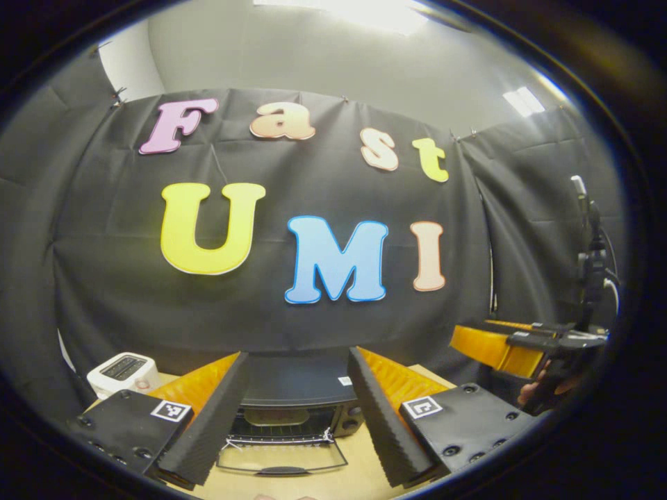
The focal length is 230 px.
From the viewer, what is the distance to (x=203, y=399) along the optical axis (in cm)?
6.8

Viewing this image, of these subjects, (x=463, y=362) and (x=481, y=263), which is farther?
(x=481, y=263)

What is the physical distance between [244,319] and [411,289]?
61.7 centimetres

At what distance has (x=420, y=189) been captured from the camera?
0.904m

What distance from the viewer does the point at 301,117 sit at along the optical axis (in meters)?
0.753

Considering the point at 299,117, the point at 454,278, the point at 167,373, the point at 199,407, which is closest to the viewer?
the point at 199,407

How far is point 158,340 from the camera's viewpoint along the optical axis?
499mm

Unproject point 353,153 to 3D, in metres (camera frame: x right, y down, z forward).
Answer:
(0.096, -0.434, 0.808)

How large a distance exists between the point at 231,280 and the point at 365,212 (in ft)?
1.728

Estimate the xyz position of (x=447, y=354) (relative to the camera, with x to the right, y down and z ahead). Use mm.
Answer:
(581, 557, 869)

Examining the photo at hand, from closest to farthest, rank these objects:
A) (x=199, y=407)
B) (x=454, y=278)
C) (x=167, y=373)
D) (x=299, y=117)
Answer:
1. (x=199, y=407)
2. (x=167, y=373)
3. (x=299, y=117)
4. (x=454, y=278)

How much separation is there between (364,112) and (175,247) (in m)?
1.032

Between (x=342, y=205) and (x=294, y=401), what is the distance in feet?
2.213

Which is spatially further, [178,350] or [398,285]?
[398,285]

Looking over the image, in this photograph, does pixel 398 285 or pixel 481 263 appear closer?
pixel 398 285

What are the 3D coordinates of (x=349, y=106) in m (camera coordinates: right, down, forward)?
(0.112, -0.760, 0.842)

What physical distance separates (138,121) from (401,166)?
117.7cm

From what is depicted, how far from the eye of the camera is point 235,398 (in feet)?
0.302

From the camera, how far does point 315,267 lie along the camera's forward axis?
70.6 cm

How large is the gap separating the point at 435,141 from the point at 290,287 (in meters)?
1.122

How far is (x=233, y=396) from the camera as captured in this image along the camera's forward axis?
90 millimetres

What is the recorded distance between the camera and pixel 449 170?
998 millimetres

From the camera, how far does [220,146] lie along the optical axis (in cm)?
64.1
